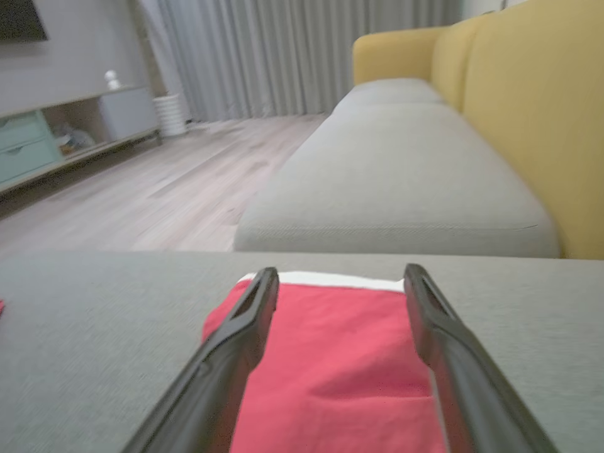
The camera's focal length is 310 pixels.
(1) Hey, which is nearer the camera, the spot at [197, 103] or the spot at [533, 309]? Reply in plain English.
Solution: In the comparison between the spot at [197, 103] and the spot at [533, 309], the closer to the camera is the spot at [533, 309].
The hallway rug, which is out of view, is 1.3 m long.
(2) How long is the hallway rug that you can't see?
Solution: The hallway rug is 1.3 m long.
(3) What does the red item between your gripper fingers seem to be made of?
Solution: It seems to be made of fabric.
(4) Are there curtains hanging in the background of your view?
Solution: Yes, there are curtains hanging at the back of the room.
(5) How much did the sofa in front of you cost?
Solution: Can't tell from the photo.
